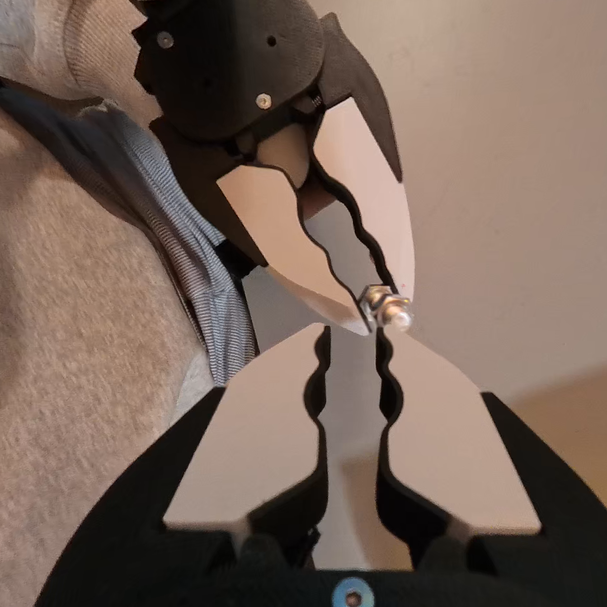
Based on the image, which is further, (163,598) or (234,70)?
(234,70)

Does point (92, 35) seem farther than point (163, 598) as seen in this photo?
Yes

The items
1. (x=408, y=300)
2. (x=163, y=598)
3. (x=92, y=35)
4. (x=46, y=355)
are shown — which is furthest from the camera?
(x=46, y=355)

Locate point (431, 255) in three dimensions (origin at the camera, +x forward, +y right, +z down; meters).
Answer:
(0.285, 0.105, -0.037)

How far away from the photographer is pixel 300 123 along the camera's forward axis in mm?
181

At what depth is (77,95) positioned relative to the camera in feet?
0.911

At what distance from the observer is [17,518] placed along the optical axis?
193 millimetres

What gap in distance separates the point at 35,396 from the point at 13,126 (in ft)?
0.622

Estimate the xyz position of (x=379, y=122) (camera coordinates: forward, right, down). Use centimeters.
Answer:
(16.5, 3.5, -7.7)

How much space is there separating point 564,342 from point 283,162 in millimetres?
258

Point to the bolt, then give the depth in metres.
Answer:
[398,314], 0.156 metres

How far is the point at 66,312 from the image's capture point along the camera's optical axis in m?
0.274

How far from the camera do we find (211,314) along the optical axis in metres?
0.365

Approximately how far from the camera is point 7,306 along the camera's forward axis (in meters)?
0.258

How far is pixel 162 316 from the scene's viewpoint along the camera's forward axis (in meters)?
0.281

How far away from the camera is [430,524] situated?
0.198 ft

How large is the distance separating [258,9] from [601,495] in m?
0.405

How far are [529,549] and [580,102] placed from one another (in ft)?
1.132
